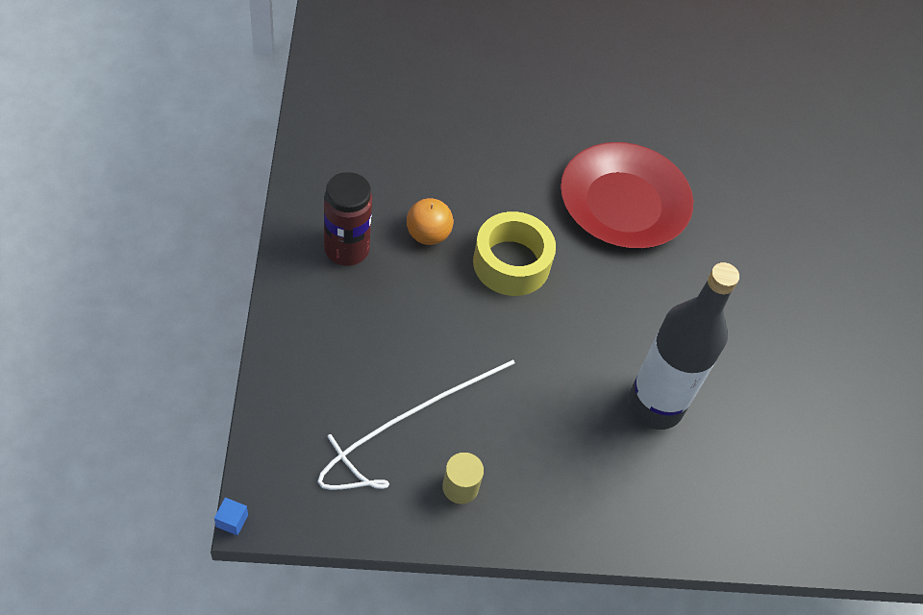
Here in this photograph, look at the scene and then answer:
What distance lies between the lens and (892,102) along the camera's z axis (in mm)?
1790

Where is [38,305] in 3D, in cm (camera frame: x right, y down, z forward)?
(-82.4, -0.5, 215.0)

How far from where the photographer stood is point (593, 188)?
162.3cm

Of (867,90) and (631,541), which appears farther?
(867,90)

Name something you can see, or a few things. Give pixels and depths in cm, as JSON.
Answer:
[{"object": "block", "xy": [231, 516], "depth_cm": 127.2}]

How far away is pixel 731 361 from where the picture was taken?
4.885 ft

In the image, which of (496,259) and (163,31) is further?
(163,31)

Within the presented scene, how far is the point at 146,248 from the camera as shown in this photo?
2.246 m

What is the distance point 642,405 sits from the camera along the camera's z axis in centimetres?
139.5

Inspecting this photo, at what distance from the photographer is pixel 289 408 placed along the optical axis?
1384mm

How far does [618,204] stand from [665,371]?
37.6 cm

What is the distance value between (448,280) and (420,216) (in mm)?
95

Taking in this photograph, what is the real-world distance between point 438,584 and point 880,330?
2.836 feet

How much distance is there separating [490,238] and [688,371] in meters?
0.365

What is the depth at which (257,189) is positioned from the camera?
235.5 centimetres

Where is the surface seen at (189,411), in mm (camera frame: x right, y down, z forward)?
(-507, 195, 2060)

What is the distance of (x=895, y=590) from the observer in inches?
52.59

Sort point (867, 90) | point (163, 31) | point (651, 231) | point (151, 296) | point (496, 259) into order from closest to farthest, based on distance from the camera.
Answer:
1. point (496, 259)
2. point (651, 231)
3. point (867, 90)
4. point (151, 296)
5. point (163, 31)
